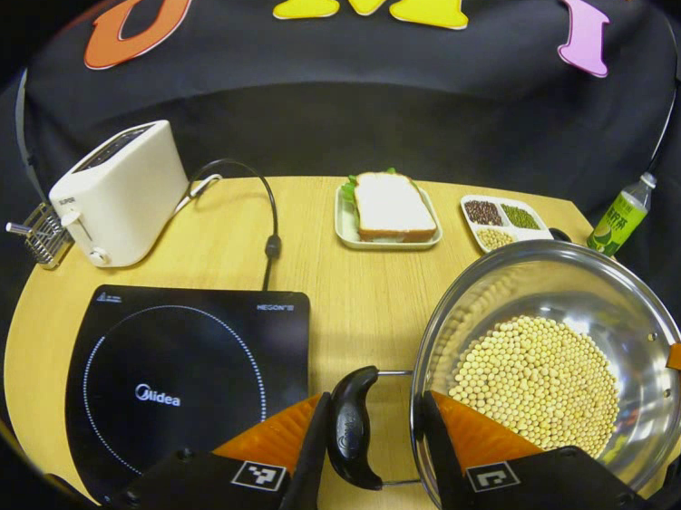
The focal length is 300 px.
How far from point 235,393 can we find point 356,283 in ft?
0.62

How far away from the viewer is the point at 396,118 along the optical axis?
0.47 metres

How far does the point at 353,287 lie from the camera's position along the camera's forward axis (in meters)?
0.32

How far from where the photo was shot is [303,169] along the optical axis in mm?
541

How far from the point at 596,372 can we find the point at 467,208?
1.050 ft

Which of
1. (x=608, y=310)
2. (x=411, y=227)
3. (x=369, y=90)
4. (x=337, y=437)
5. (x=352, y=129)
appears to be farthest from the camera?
(x=352, y=129)

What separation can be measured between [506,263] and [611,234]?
11.95 inches

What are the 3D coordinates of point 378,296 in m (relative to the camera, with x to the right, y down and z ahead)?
(0.041, 0.052, 0.311)

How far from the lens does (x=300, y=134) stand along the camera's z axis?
1.583ft

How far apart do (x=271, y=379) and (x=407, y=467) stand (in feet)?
0.47

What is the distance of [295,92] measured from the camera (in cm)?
41.9

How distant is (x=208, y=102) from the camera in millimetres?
410

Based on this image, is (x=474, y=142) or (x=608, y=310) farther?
(x=474, y=142)

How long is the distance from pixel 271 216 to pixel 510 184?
516 millimetres

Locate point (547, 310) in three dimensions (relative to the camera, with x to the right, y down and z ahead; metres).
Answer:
(0.184, 0.055, 0.208)

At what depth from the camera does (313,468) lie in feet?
0.26

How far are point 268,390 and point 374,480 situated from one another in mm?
114

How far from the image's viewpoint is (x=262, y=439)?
0.09 meters

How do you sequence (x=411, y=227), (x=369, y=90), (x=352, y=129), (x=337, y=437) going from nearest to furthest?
(x=337, y=437) < (x=411, y=227) < (x=369, y=90) < (x=352, y=129)

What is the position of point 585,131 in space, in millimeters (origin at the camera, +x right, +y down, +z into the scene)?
(511, -327, 406)

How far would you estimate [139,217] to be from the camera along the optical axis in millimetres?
313

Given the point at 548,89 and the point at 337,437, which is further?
the point at 548,89

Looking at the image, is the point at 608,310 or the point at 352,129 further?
the point at 352,129
